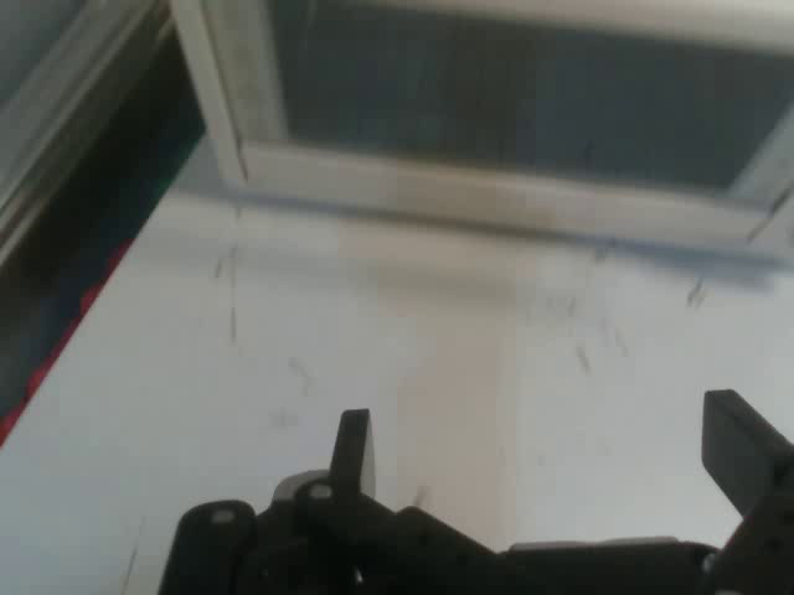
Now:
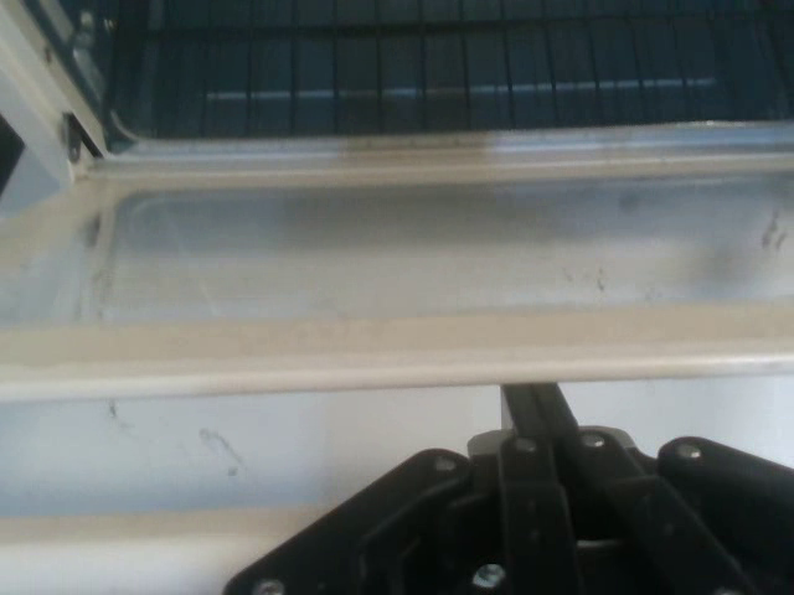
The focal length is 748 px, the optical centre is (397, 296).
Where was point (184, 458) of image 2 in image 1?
[280, 375]
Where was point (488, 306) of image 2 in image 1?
[492, 314]
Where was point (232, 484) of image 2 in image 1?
[308, 397]
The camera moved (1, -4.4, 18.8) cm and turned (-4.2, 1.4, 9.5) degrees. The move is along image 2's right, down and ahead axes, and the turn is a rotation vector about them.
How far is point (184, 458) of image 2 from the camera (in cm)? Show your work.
In image 1: (280, 375)
Lens distortion: small
Corrected for the turn = (280, 375) rotated by (4.2, -1.4, -9.5) degrees = (272, 340)
Disparity in y = 340 - 458 = -118 px
Pixels from centre = 340 - 296 = 44 px
Depth = (focal length · move down - pixels from centre · move ahead) / disparity = (748 · (-4.4) - 44 · 18.8) / (-118) = (-3291.2 - 827.2) / (-118) = -4118.4 / (-118) = 34.9 cm
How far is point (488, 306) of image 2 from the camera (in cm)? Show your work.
In image 1: (492, 314)
Lens distortion: small
Corrected for the turn = (492, 314) rotated by (4.2, -1.4, -9.5) degrees = (471, 245)
Disparity in y = 245 - 306 = -61 px
Pixels from centre = 245 - 296 = -51 px
Depth = (focal length · move down - pixels from centre · move ahead) / disparity = (748 · (-4.4) - (-51) · 18.8) / (-61) = (-3291.2 - (-958.8)) / (-61) = -2332.4 / (-61) = 38.2 cm
